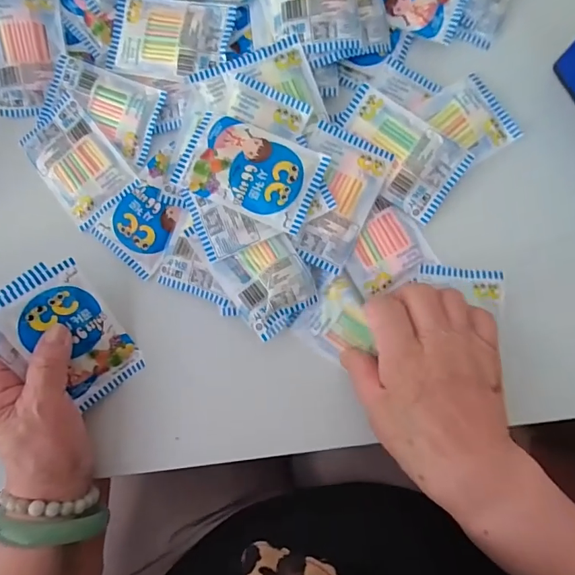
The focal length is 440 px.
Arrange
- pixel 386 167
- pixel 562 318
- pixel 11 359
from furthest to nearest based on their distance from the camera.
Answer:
pixel 562 318
pixel 386 167
pixel 11 359

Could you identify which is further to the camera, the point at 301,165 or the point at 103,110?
the point at 103,110

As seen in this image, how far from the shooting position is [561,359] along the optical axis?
2.191 feet

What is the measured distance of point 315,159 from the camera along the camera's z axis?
0.33 metres

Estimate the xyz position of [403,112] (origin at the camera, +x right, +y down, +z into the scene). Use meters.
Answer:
(0.090, -0.135, 0.341)

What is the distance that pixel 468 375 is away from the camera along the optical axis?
26.7cm

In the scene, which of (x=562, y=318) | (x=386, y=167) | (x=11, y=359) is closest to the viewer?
(x=11, y=359)

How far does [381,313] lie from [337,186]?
0.10 metres

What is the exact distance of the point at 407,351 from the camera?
27.5 centimetres

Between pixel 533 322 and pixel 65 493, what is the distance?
26.55 inches

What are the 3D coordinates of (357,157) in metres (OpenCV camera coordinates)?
(0.053, -0.099, 0.333)

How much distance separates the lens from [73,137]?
0.36 meters

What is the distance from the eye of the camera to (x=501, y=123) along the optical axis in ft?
1.14

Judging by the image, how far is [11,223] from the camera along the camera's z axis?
0.51 m

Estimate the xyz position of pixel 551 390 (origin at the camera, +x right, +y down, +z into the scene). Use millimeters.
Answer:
(402, 157, 679)

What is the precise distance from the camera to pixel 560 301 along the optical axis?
66.5cm

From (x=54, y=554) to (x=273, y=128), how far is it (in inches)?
13.02

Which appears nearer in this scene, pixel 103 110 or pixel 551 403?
pixel 103 110

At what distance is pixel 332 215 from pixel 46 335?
0.726ft

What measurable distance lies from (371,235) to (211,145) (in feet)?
0.46

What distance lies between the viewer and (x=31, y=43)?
1.180 feet

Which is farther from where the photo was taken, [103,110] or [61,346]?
[103,110]

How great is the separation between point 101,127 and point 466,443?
359 mm
